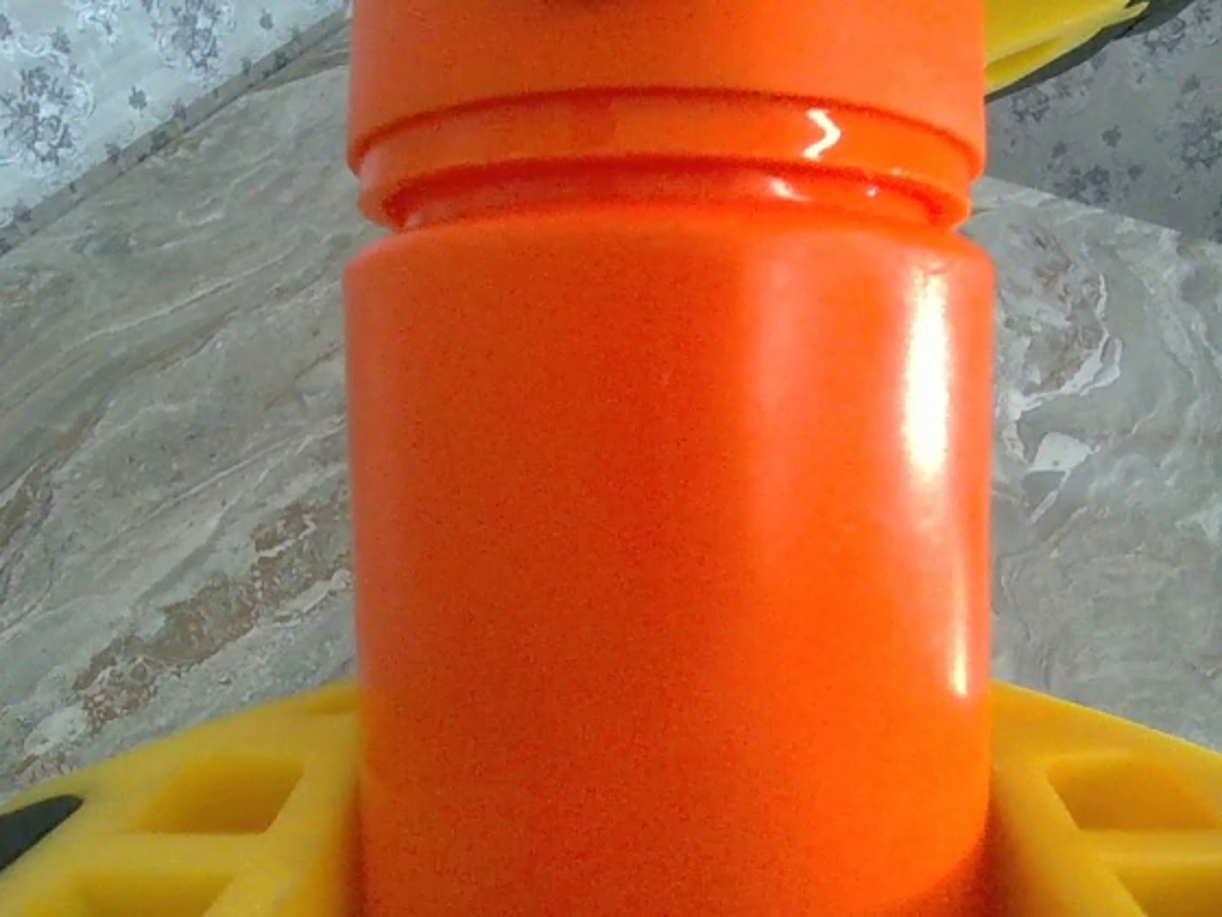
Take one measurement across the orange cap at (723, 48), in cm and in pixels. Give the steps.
Physical size ~ 4.4 cm
Edge pixels: (352, 48), (980, 48)
Size in the image = 980 - 352 = 628 px
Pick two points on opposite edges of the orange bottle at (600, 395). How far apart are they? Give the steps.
Physical size ~ 4.5 cm
Edge pixels: (350, 395), (989, 395)
Size in the image = 989 - 350 = 639 px
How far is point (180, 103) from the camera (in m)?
0.51
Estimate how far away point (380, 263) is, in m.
0.06
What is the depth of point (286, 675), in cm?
28.8
